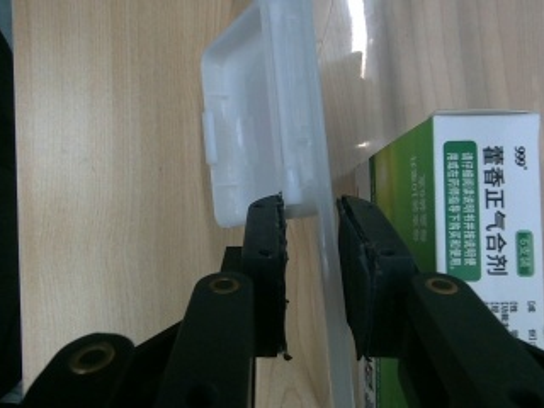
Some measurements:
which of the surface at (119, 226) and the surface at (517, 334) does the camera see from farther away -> the surface at (119, 226)
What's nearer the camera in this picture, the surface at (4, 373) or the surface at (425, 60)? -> the surface at (425, 60)
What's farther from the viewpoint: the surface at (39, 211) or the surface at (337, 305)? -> the surface at (39, 211)
